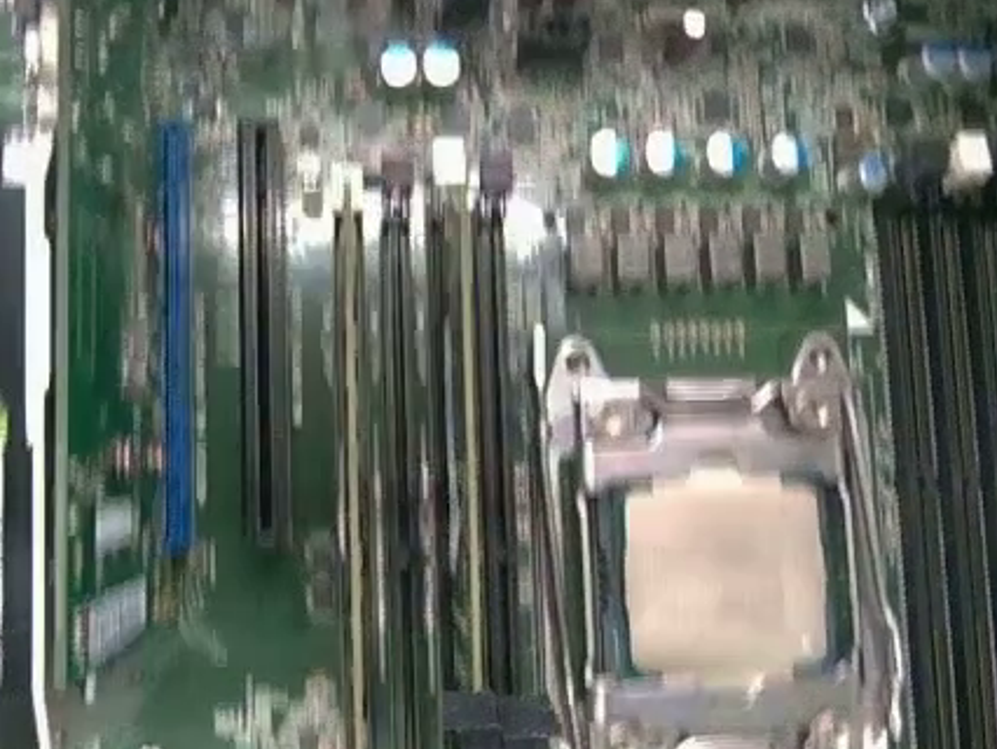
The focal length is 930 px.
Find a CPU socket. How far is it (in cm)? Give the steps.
Position in the image: (731, 642)
Endpoints: (543, 576), (882, 570)
Apparent size = √((882 - 543)² + (576 - 570)²) = 339 px
True size ≈ 7.5 cm
Depth = focal length · true size / apparent size = 930 · 7.5 / 339 = 20.6 cm
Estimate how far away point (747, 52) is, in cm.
21.6
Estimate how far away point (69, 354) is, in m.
0.13
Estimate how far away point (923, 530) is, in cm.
20.5
